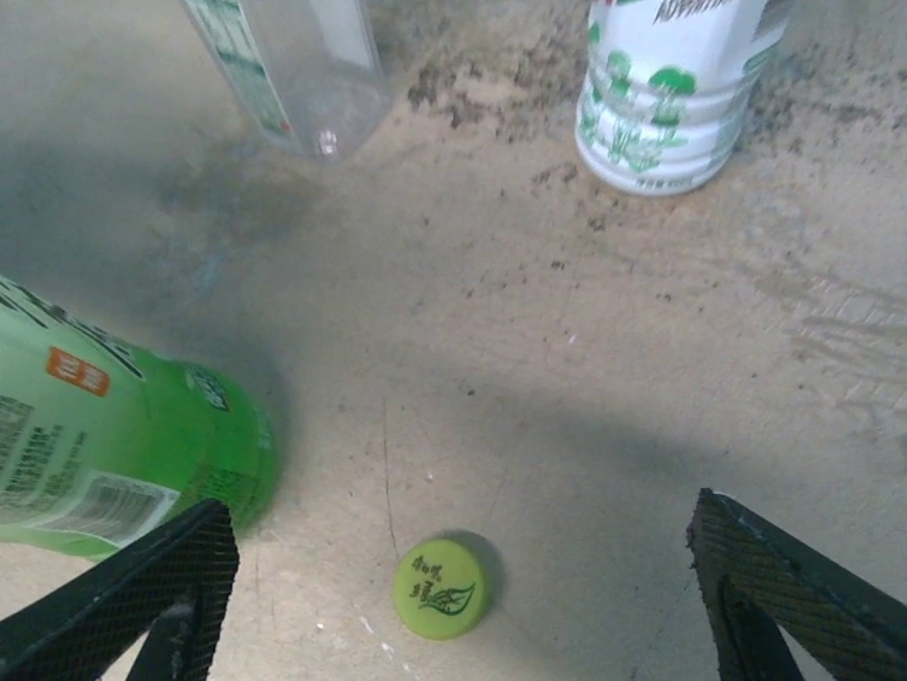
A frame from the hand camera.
**Question:** Cropping away the lower part of the picture bit by bit, which of the yellow-green cap at (441, 586) or the white bottle at (682, 85) is the last to remain?
**Answer:** The white bottle

**Question:** Which way should the white bottle at (682, 85) be pushed to move it toward the nearest side edge of the photo, right or left?
**Answer:** Right

**Question:** If you sort the white bottle at (682, 85) and the yellow-green cap at (441, 586) by negative x ascending, which is at index 0, the yellow-green cap at (441, 586) or the white bottle at (682, 85)?
**Answer:** The white bottle

